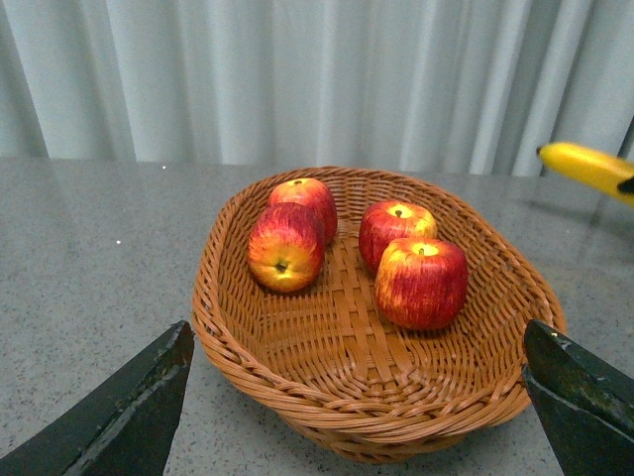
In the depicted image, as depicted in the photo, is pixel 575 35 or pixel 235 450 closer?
pixel 235 450

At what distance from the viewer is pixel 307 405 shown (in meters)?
0.182

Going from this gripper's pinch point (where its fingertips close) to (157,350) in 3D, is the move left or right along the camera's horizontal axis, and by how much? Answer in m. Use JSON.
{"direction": "left", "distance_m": 0.043}

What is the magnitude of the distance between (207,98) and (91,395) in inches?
25.15

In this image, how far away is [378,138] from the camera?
672mm

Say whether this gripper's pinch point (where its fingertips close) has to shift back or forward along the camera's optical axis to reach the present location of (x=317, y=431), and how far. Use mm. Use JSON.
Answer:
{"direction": "forward", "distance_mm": 99}

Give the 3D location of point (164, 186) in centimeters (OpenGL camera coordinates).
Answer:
(-22.0, 8.2, -57.0)

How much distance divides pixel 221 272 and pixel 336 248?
0.151 meters

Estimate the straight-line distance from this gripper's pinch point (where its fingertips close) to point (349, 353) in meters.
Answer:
0.190

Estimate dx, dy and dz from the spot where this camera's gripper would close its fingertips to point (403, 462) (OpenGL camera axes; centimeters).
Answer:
(4.1, -10.4, -12.3)

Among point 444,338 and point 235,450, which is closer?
point 235,450

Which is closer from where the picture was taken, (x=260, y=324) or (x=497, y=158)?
(x=260, y=324)

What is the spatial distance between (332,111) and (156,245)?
1.139ft

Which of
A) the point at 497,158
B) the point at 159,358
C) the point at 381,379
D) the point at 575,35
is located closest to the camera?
the point at 159,358

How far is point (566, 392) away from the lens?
82 mm

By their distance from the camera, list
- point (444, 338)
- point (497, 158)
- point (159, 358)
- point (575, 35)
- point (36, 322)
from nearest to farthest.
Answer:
point (159, 358), point (444, 338), point (36, 322), point (575, 35), point (497, 158)

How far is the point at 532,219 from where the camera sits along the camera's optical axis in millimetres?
517

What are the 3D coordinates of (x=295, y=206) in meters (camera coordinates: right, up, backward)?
(-0.018, 0.031, -0.335)

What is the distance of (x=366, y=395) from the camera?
25.3cm

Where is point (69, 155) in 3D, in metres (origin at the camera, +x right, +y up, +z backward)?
(-0.424, 0.152, -0.673)

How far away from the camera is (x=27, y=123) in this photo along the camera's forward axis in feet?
2.174

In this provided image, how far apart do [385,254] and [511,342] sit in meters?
0.102

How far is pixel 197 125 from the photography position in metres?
0.676

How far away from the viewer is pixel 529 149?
2.139 feet

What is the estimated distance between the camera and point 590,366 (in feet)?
0.258

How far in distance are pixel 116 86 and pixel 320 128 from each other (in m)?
0.336

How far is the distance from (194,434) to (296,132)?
531mm
